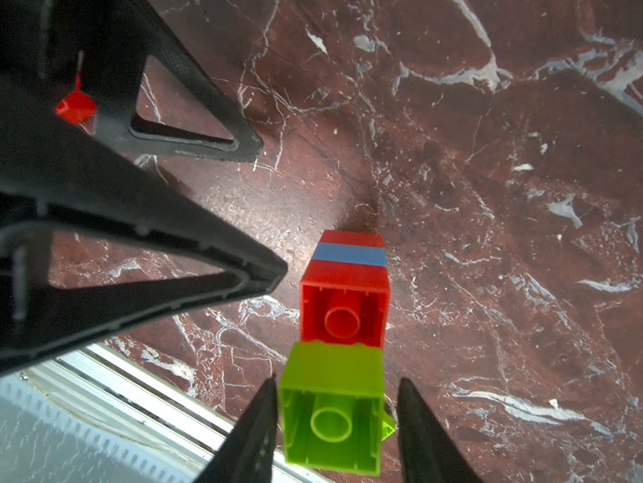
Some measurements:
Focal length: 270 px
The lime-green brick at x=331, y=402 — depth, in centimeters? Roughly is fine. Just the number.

9

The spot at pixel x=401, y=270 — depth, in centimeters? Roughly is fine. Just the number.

19

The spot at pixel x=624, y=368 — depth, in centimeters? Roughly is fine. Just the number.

19

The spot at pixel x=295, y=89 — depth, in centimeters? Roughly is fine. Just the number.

17

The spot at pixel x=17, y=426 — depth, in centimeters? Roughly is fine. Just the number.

31

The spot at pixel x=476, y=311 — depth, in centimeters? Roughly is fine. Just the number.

19

